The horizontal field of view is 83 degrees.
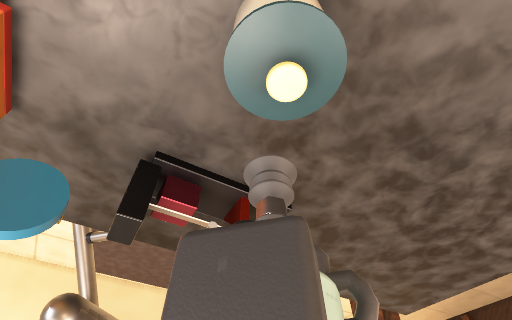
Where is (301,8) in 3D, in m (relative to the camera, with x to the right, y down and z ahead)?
(0.031, -0.103, 0.197)

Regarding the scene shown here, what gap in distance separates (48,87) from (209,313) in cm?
37.3

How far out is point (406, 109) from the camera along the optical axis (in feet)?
1.134

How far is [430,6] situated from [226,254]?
314 mm

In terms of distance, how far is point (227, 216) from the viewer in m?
0.451

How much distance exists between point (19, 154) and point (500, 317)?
11.412 feet

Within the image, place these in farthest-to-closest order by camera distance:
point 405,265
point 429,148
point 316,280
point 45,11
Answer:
1. point 405,265
2. point 429,148
3. point 45,11
4. point 316,280

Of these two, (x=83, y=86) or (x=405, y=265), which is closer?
(x=83, y=86)

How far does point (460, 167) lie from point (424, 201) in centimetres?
7.8

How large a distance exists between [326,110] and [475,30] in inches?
6.31

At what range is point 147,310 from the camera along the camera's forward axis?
225.9 cm

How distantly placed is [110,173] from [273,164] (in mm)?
369

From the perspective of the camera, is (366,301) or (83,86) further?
(83,86)

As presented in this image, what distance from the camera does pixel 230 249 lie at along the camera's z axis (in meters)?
0.063

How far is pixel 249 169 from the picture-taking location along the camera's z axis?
130 millimetres

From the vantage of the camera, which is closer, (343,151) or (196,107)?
(196,107)

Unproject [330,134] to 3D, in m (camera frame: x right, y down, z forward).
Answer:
(0.096, -0.033, 0.372)

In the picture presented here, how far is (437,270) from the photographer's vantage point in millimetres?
613

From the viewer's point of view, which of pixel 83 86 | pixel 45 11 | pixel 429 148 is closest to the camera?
pixel 45 11

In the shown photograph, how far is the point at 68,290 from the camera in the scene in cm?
208.6

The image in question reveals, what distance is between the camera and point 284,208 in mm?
115

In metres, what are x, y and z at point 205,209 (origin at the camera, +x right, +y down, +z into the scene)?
(-0.079, 0.077, 0.453)

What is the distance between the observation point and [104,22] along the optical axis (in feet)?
0.923
